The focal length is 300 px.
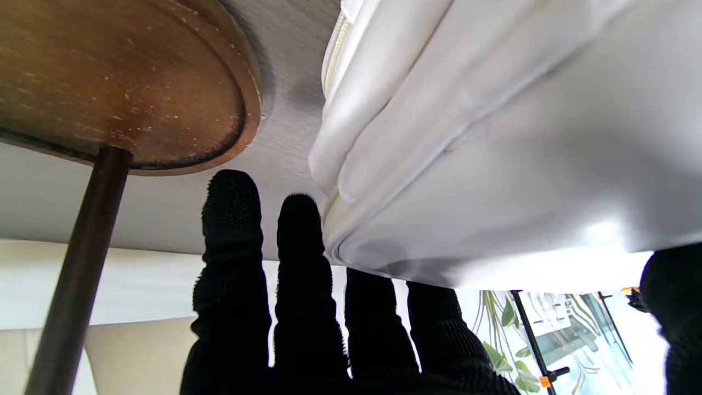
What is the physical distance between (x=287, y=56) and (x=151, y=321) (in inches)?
12.23

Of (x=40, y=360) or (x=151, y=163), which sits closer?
(x=40, y=360)

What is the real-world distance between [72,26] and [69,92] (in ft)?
0.110

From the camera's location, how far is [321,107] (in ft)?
0.487

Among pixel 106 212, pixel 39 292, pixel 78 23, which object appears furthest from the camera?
pixel 39 292

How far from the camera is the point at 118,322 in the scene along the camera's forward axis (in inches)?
11.01

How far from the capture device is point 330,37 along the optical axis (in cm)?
11.7

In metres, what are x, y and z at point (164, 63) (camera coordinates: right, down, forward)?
(-0.072, -0.049, 0.110)

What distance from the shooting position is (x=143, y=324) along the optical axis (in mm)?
292

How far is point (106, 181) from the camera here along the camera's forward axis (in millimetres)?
144

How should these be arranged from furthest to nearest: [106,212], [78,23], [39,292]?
[39,292], [106,212], [78,23]

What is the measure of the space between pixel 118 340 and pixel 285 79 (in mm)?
301

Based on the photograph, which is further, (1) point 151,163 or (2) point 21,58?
(1) point 151,163

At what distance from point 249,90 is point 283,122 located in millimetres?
31

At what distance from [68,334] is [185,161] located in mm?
90

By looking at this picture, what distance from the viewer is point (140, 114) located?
0.431 feet

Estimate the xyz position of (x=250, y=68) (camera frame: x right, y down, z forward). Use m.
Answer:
(-0.042, -0.050, 0.117)

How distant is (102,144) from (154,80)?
2.26 inches

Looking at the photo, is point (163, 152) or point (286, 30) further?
point (163, 152)

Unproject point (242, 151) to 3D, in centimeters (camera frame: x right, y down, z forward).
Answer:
(-6.6, -2.5, 17.1)

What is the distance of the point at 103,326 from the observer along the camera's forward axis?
27.0 centimetres

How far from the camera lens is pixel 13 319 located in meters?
0.232

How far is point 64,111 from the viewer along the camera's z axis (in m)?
0.123
